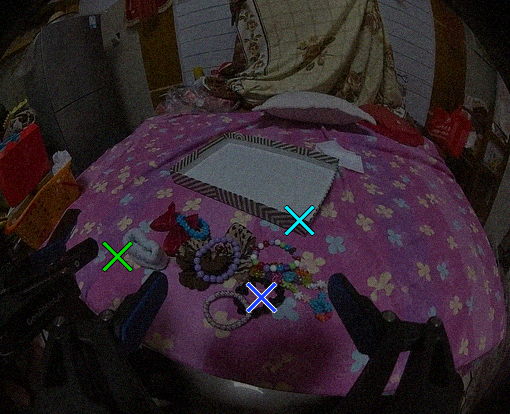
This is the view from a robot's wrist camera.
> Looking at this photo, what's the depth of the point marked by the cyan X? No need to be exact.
It's 30 cm away.
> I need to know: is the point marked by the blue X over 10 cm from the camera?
Yes.
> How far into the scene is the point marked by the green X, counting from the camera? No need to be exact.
30 cm, roughly.
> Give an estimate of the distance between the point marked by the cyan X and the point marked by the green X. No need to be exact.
Roughly 32 cm.
